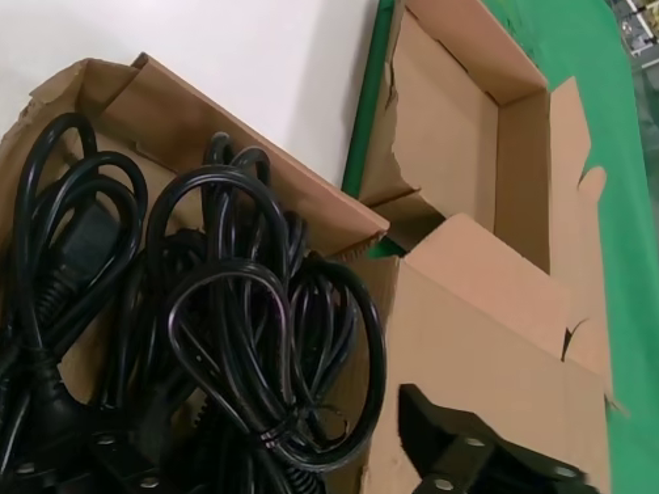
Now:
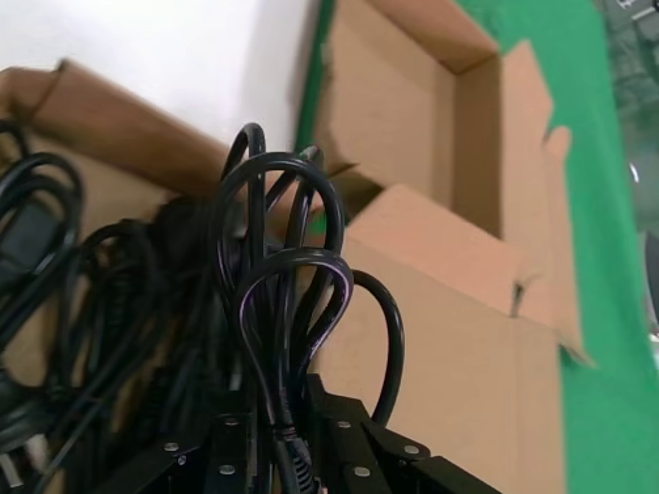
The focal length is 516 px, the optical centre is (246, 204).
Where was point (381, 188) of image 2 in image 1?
[443, 216]
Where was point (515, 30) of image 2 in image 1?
[554, 68]
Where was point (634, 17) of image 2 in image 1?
[644, 66]
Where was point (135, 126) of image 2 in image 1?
[206, 132]
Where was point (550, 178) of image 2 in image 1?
[585, 219]
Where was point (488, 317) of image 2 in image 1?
[539, 359]
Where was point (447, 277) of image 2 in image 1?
[502, 314]
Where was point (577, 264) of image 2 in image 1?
[609, 308]
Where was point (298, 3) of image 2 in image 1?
[354, 21]
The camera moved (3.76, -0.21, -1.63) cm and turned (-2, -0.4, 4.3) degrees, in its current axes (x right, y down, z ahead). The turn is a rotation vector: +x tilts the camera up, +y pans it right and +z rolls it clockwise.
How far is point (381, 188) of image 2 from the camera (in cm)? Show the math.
Same point in image 1: (443, 216)
Lens distortion: small
With the camera's turn undone = (443, 216) rotated by (2, 0.4, -4.3) degrees = (447, 183)
Shift in x = 447 - 381 = 66 px
Pixels from centre = 447 - 246 = 201 px
Depth = (focal length * move right - pixels from centre * move ahead) / shift = (516 * 3.76 - 201 * (-1.63)) / 66 = (1940.16 - (-327.63)) / 66 = 2267.79 / 66 = 34.4 cm
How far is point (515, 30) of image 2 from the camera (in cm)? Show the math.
Same point in image 1: (554, 68)
Lens distortion: small
With the camera's turn undone = (554, 68) rotated by (2, 0.4, -4.3) degrees = (550, 25)
Shift in x = 550 - 515 = 35 px
Pixels from centre = 550 - 246 = 304 px
Depth = (focal length * move right - pixels from centre * move ahead) / shift = (516 * 3.76 - 304 * (-1.63)) / 35 = (1940.16 - (-495.52)) / 35 = 2435.68 / 35 = 69.6 cm
